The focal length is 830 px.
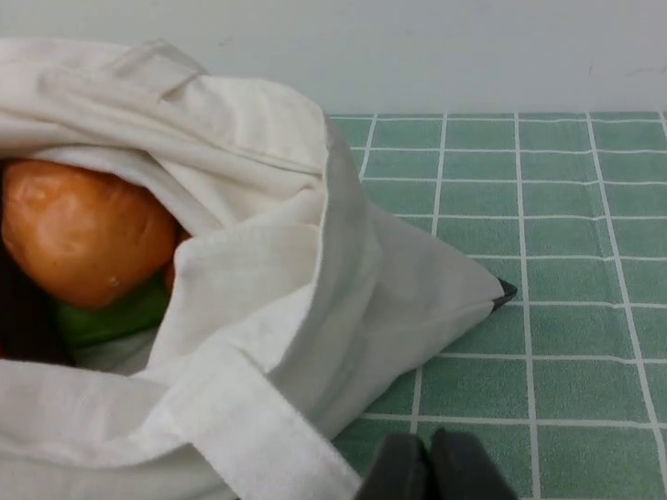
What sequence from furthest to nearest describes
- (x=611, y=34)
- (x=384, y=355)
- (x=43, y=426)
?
(x=611, y=34), (x=384, y=355), (x=43, y=426)

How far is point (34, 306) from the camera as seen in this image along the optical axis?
0.971ft

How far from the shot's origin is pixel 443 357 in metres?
0.366

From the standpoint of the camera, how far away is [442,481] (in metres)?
0.097

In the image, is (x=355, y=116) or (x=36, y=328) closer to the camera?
(x=36, y=328)

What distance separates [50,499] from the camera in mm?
222

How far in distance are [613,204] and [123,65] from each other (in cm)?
29.9

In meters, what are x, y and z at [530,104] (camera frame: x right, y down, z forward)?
(0.137, -0.101, 0.571)

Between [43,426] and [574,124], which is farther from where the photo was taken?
[574,124]

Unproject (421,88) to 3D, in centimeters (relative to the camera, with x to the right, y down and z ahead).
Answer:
(6.1, -11.1, 57.3)

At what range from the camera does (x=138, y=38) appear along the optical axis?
58.2cm

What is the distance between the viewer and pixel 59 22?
0.584 m

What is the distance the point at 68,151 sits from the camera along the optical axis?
282 millimetres

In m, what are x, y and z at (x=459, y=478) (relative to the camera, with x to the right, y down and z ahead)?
(0.015, 0.027, 0.097)

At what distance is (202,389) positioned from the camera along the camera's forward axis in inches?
8.36

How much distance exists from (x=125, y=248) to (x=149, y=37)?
334 mm

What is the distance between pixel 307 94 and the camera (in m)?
0.590

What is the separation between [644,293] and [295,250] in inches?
8.97

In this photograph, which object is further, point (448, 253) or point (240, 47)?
point (240, 47)

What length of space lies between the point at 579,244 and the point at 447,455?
0.356 m

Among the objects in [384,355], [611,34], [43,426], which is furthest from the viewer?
[611,34]

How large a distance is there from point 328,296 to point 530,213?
0.271 meters

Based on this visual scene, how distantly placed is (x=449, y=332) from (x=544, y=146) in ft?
0.821
